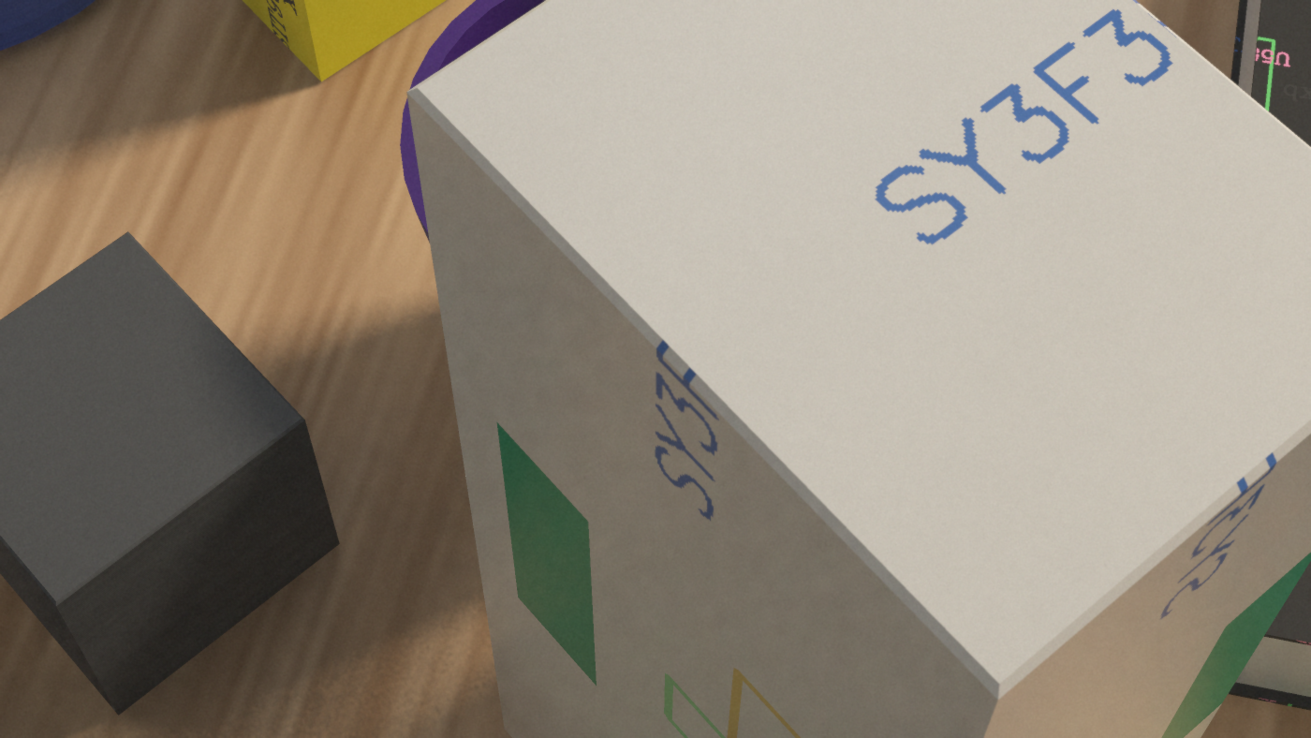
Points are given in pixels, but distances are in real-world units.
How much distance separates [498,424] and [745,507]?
60 millimetres

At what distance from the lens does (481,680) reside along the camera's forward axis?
15.10 inches

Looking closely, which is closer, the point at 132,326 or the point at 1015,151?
the point at 1015,151

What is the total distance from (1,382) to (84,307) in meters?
0.018

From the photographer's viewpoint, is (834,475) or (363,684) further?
(363,684)

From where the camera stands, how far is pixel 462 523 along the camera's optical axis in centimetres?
39.8

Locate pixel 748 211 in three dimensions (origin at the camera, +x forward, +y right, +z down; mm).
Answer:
(215, 9, -15)

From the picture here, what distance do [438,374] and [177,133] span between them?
75 mm

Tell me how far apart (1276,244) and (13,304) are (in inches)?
10.69

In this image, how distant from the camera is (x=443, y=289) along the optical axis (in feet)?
0.829

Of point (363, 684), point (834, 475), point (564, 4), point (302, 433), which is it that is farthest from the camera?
point (363, 684)

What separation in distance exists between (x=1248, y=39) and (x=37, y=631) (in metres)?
0.252

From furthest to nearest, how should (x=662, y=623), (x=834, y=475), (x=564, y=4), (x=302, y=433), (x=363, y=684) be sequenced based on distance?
(x=363, y=684) > (x=302, y=433) > (x=662, y=623) > (x=564, y=4) > (x=834, y=475)

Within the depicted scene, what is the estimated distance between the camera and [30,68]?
0.445 m

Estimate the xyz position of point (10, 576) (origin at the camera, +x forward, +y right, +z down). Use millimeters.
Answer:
(376, -107, 34)

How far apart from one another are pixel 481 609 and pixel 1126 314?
0.657 feet

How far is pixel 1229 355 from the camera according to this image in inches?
8.16

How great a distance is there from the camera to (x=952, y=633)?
0.636 feet

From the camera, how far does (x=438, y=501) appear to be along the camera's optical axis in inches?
15.74

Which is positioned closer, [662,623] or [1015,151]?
[1015,151]

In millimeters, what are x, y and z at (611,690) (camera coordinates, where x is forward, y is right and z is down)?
(302, -6, 43)

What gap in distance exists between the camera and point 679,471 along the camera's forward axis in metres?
0.224

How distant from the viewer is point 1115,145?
0.218 metres
